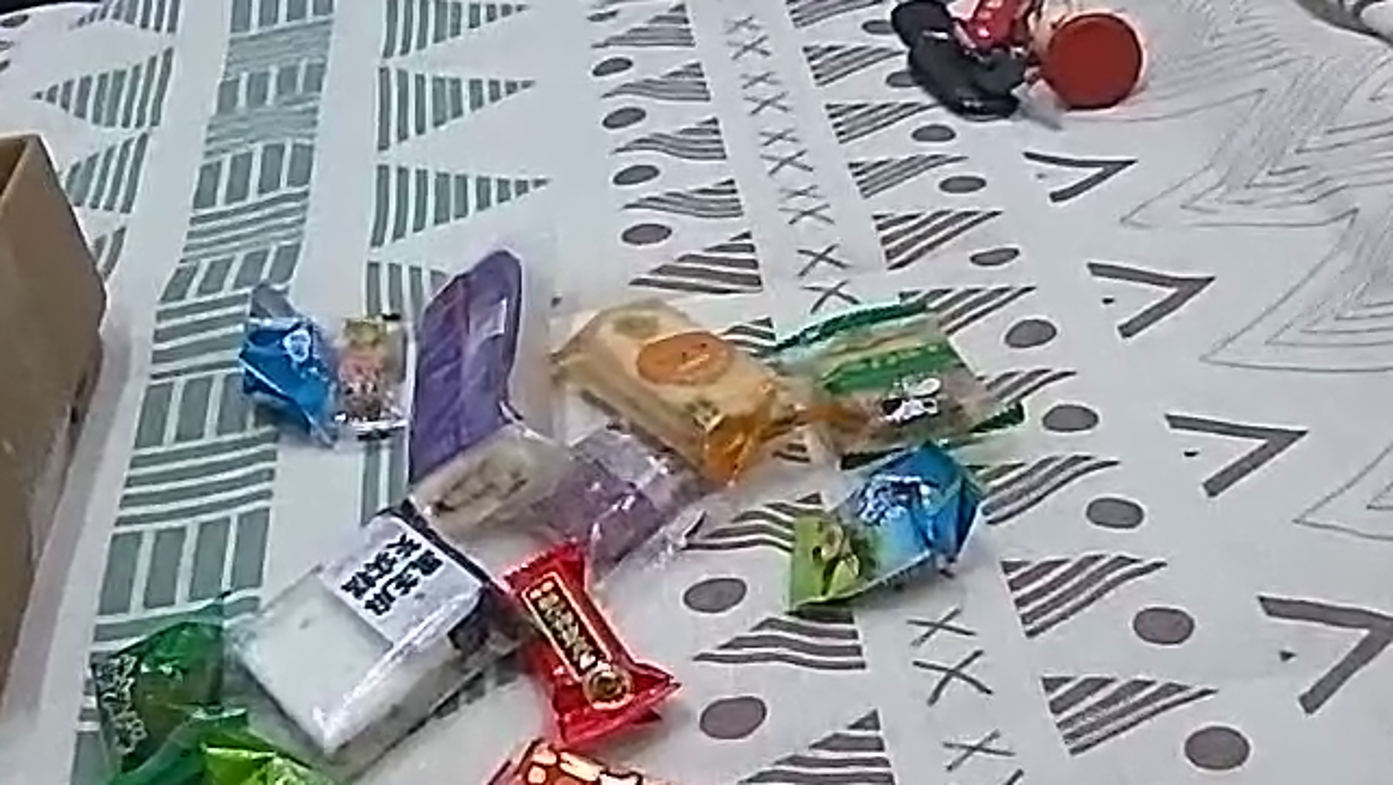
In top-left-origin pixel coordinates, would checking whether the y of the purple pack @ (468, 351) exceeds the y of the white pack @ (366, 633) return true?
no
If the photo were mistakenly rotated 180 degrees and then flipped left-to-right, which side of centre would the white pack @ (366, 633) be on, right or left?
left
Should the operator aim the camera further right or left to push the white pack @ (366, 633) out of the frame sooner?
right
